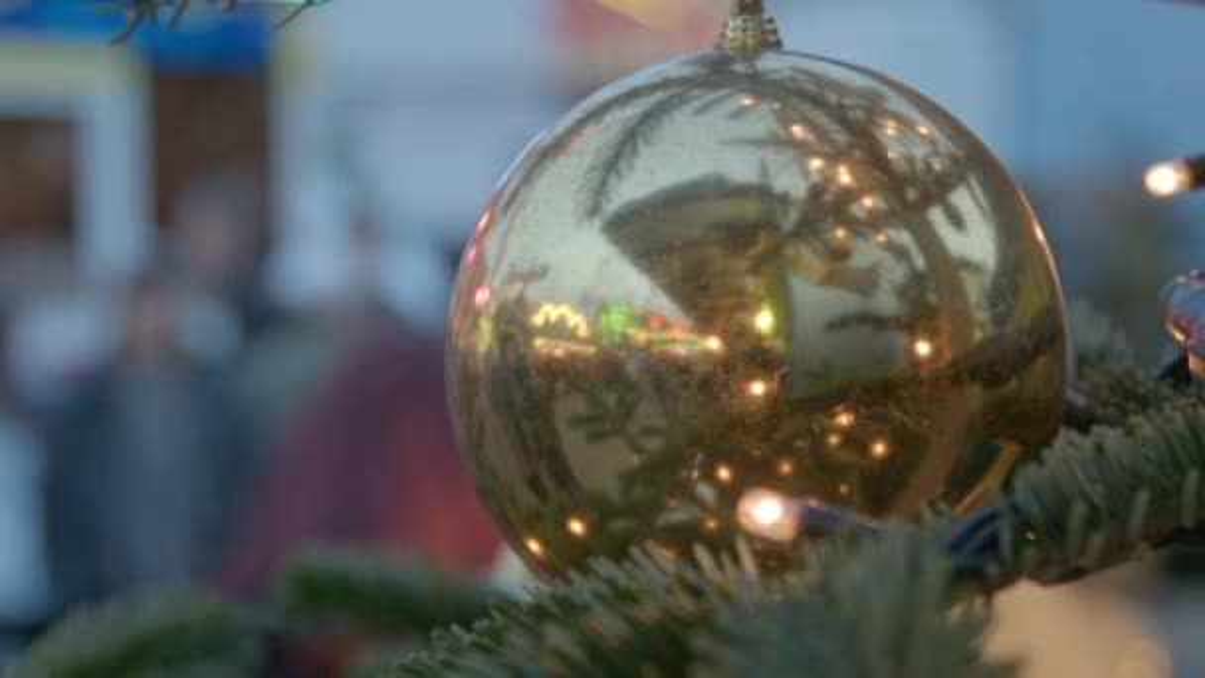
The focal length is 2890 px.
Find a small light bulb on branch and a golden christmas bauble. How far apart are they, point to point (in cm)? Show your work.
Small light bulb on branch: at (795, 516), depth ≈ 34.9 cm
Golden christmas bauble: at (746, 314), depth ≈ 37.3 cm
Offset in the image plane ≈ 2.5 cm
Depth offset = 37.3 - 34.9 = 2.4 cm
Distance = sqrt(offset in the image plane^2 + depth offset^2) = sqrt(2.5^2 + 2.4^2) = 3.5 cm
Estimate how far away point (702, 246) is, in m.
0.373
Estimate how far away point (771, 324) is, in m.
0.372
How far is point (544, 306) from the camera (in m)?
0.382
